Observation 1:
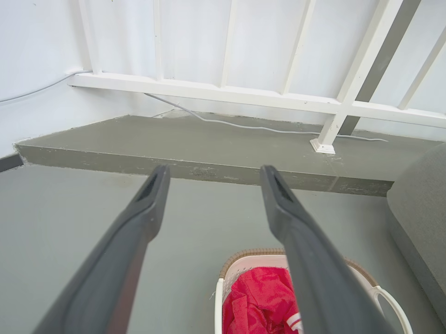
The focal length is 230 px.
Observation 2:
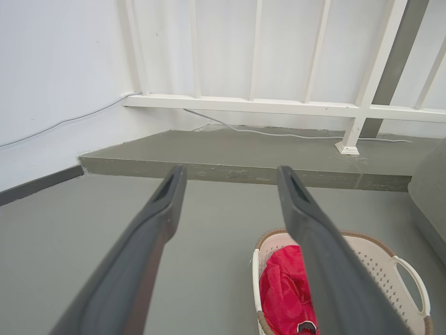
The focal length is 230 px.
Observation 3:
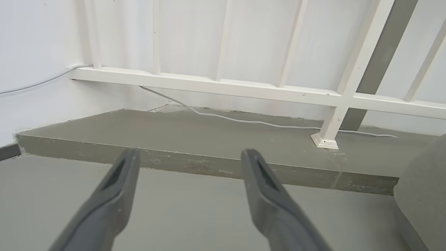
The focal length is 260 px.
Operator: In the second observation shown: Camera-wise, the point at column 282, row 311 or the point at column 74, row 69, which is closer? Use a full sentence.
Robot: In the depth comparison of the point at column 282, row 311 and the point at column 74, row 69, the closer one is the point at column 282, row 311.
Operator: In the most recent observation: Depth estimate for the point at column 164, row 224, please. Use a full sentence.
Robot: Seen from the camera, the point at column 164, row 224 lies at a depth of 0.606 m.
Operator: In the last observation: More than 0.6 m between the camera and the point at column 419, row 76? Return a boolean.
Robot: True
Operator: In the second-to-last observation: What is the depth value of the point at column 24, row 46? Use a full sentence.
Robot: The z-distance from the camera to the point at column 24, row 46 is 0.570 m.
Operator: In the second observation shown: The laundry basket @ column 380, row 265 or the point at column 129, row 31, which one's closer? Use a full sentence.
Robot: The nearer to the camera, of the point at column 129, row 31 and the laundry basket @ column 380, row 265, is the laundry basket @ column 380, row 265.
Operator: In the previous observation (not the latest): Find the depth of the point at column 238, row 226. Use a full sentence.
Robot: The camera sees the point at column 238, row 226 at a depth of 0.662 m.
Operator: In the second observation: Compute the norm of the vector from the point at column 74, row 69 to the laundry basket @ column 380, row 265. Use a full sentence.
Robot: Between the point at column 74, row 69 and the laundry basket @ column 380, row 265, the distance is 0.938 m.
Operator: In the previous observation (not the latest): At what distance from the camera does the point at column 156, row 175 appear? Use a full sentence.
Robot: Seen from the camera, the point at column 156, row 175 lies at a depth of 0.825 m.
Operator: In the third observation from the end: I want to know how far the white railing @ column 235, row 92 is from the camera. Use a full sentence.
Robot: The white railing @ column 235, row 92 has a depth from the camera of 0.674 m.
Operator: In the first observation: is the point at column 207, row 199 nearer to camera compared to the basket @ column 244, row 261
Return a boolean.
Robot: False
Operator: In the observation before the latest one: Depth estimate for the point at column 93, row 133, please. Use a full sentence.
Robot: The camera sees the point at column 93, row 133 at a depth of 0.796 m.
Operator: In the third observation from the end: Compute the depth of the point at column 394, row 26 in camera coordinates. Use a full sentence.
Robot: The range from the camera to the point at column 394, row 26 is 0.740 m.
